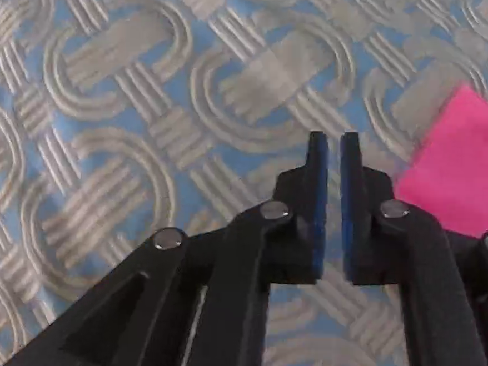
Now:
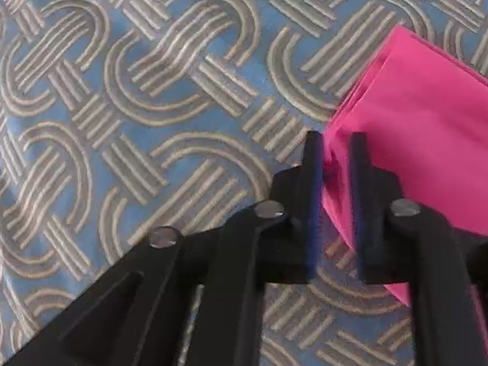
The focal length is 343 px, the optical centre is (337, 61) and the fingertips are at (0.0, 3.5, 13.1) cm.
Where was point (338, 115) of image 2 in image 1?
[420, 160]
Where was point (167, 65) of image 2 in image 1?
[265, 92]
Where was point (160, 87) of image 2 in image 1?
[257, 114]
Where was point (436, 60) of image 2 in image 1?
out of view
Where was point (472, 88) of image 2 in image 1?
out of view
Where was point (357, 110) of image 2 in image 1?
[433, 158]
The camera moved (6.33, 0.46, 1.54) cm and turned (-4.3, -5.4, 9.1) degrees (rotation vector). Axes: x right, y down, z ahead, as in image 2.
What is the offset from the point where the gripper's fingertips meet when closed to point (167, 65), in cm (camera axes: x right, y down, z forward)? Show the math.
In image 1: (265, 92)
Lens distortion: too large to triangulate
Estimated depth: about 15.2 cm
Right of the camera: about -8.2 cm
Down from the camera: about 0.2 cm
Offset = (right, down, depth) - fingertips = (-8.2, 0.2, 15.2) - (0.0, 3.5, 13.1) = (-8.2, -3.3, 2.1) cm
Would the fingertips close on that exact spot? no
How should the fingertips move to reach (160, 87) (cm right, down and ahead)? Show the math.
In image 1: (257, 114)
Lens distortion: too large to triangulate
Estimated depth: about 14.8 cm
Right of the camera: about -8.5 cm
Down from the camera: about 1.2 cm
Offset = (right, down, depth) - fingertips = (-8.5, 1.2, 14.8) - (0.0, 3.5, 13.1) = (-8.5, -2.3, 1.7) cm
Would the fingertips close on that exact spot? no
